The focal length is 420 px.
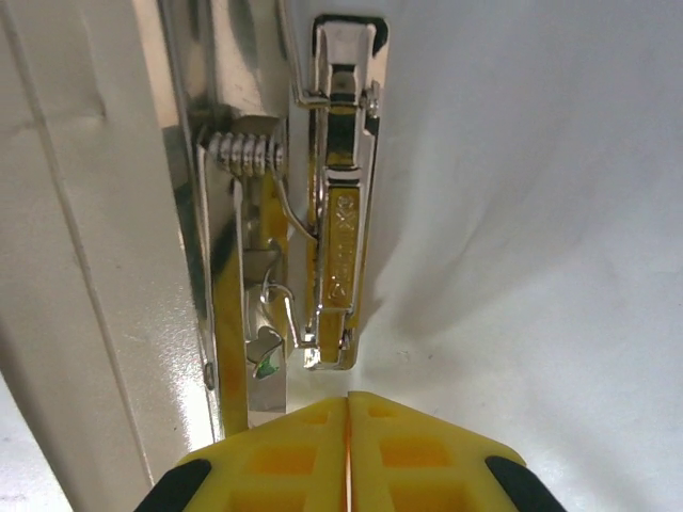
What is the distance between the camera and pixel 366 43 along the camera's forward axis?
0.062 m

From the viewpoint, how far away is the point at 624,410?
0.112m

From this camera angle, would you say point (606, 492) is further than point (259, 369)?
Yes

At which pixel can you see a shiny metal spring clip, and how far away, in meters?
[342,192], 0.072 meters

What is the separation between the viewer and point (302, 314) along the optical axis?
87 mm

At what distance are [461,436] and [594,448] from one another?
0.255 ft

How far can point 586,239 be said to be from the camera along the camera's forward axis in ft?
0.269

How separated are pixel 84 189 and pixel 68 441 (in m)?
0.068

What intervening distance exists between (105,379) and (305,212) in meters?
0.059

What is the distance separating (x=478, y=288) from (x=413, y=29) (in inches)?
1.99

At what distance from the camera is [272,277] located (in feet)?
0.262

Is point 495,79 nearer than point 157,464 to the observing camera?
Yes

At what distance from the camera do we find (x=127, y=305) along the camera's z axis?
81 mm

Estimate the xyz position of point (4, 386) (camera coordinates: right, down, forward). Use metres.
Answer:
(-0.073, 0.028, 0.089)

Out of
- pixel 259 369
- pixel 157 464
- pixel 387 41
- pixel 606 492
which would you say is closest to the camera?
pixel 387 41

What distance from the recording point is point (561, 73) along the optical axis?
65 millimetres

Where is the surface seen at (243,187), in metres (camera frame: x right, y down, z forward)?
(-0.017, -0.012, 0.070)

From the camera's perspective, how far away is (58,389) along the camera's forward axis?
9.1 centimetres
